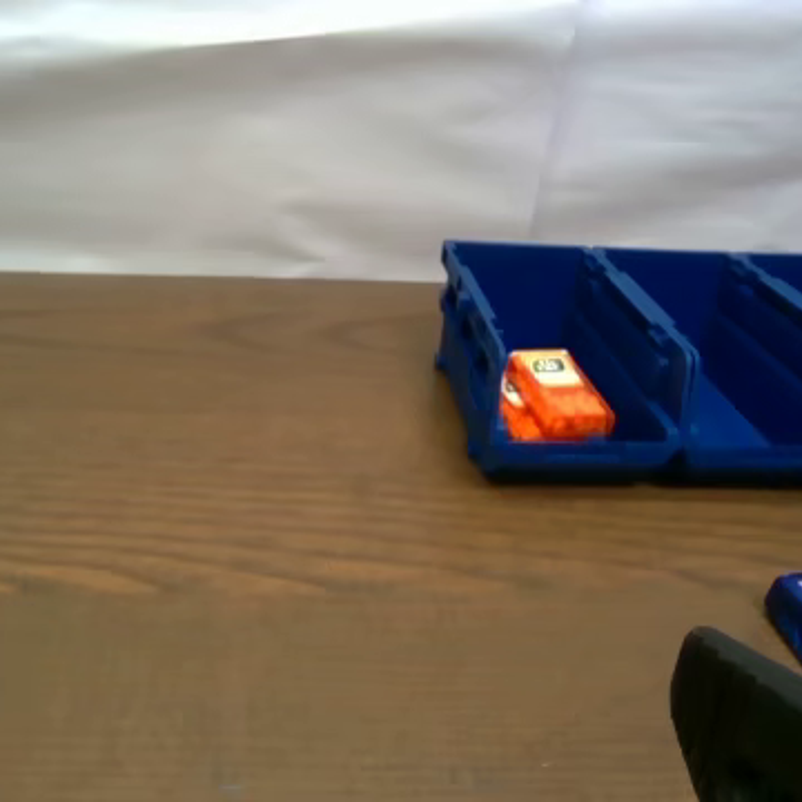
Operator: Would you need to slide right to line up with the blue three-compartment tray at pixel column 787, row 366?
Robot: yes
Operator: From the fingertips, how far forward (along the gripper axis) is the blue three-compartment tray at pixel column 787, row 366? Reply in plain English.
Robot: The approach depth from the fingertips to the blue three-compartment tray at pixel column 787, row 366 is about 13.1 inches.
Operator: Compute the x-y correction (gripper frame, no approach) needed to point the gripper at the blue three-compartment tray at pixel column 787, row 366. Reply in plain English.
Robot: Aligning the claw with the blue three-compartment tray at pixel column 787, row 366 in gripper coordinates takes 10.2 inches right and 3.7 inches down.
